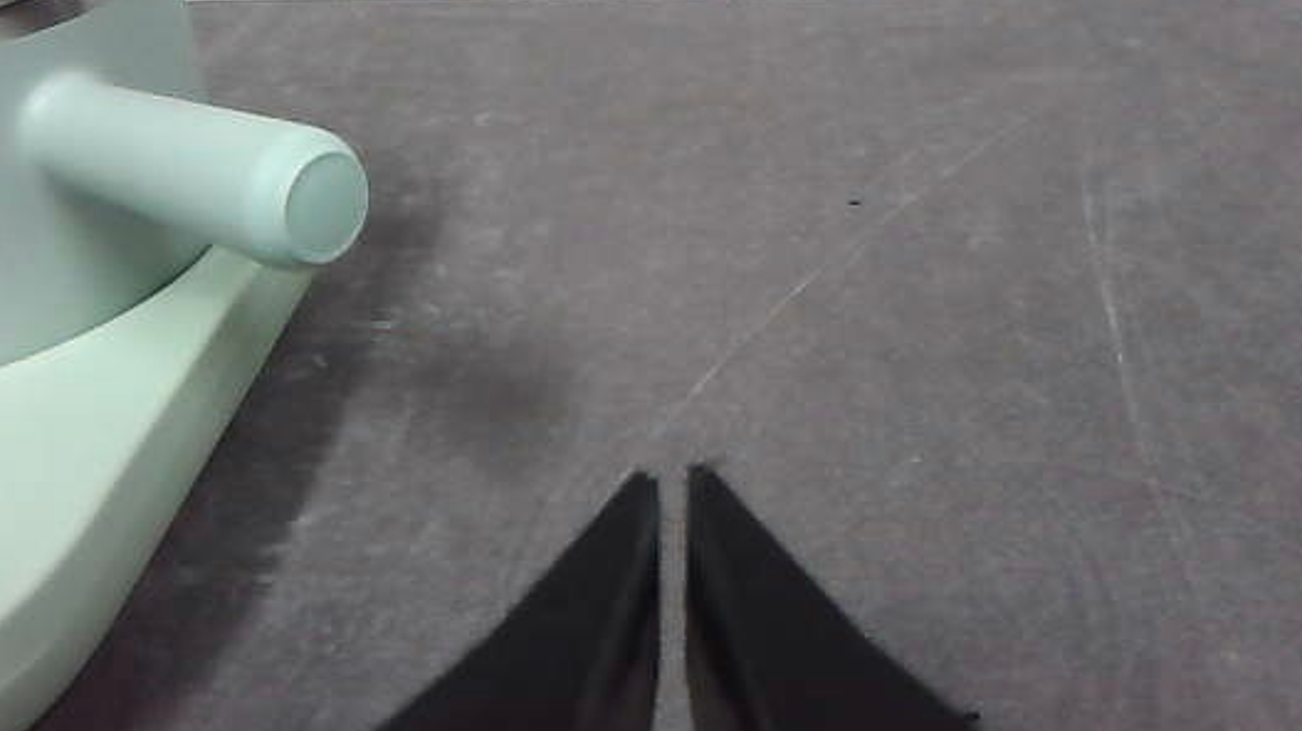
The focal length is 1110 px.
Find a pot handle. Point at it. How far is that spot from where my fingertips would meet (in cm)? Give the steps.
Where the fingertips would meet: pixel (675, 508), depth ≈ 12.3 cm
Pot handle: pixel (270, 188), depth ≈ 23.2 cm
Ahead = object depth - fingertip depth = 23.2 - 12.3 = 10.9 cm
Right of the fingertips ≈ -8.3 cm
Down from the fingertips ≈ -4.1 cm
Distance = √(ahead² + right² + down²) = √(10.9² + (-8.3)² + (-4.1)²) = 14.3 cm
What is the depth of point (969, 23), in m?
0.656
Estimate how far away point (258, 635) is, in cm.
27.8
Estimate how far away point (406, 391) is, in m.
0.362
